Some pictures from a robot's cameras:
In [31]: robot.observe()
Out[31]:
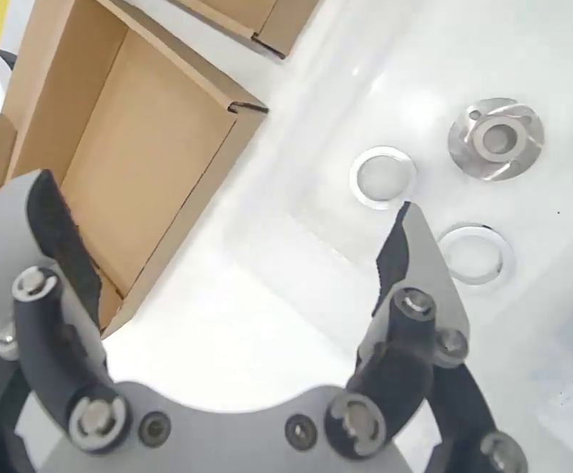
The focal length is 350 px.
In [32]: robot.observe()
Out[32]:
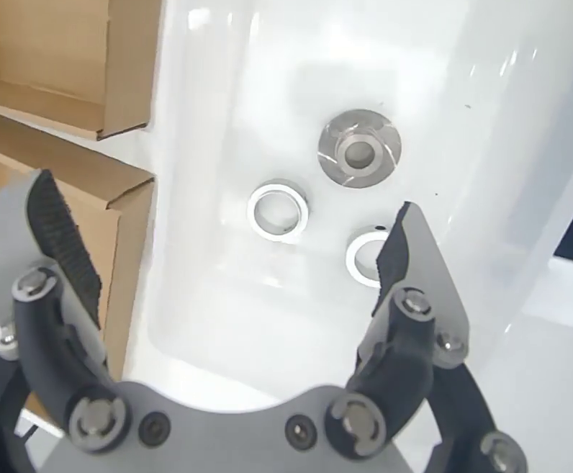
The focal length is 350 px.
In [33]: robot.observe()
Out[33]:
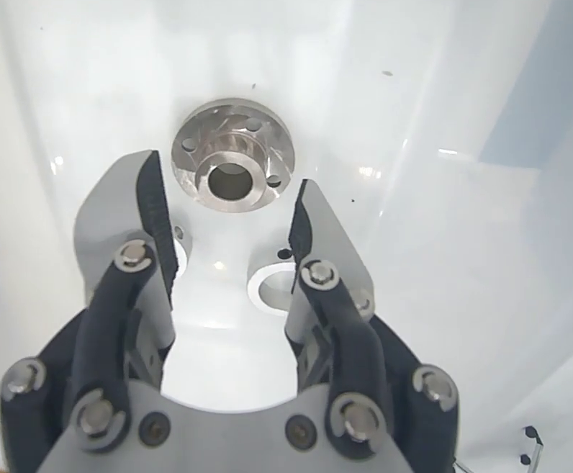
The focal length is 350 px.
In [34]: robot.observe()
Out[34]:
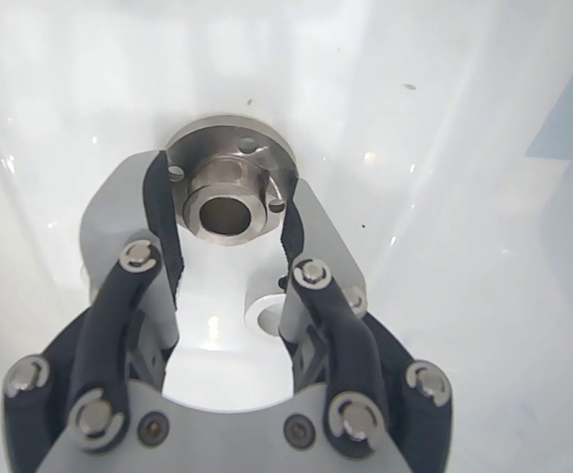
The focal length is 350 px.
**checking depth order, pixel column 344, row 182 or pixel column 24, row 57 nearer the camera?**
It's pixel column 24, row 57.

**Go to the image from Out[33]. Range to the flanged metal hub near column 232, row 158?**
Maybe 13 cm.

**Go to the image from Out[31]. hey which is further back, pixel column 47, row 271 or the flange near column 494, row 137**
the flange near column 494, row 137

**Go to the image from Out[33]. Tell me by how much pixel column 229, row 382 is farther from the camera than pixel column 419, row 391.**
Just about 22 cm.

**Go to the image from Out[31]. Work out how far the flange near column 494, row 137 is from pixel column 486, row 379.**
My estimate is 18 cm.

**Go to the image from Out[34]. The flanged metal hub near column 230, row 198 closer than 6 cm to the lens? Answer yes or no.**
No

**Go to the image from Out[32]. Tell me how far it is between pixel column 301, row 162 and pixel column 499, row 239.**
It comes to 15 cm.

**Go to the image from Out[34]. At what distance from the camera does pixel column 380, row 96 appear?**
Approximately 12 cm.

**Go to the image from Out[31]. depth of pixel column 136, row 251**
About 40 cm from the camera.

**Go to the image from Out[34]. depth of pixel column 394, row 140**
About 13 cm from the camera.

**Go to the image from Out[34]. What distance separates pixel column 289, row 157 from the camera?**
Somewhere near 12 cm.

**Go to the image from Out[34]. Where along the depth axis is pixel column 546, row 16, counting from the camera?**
It's about 10 cm away.

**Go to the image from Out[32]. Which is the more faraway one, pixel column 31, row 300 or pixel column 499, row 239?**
Pixel column 499, row 239 is farther.

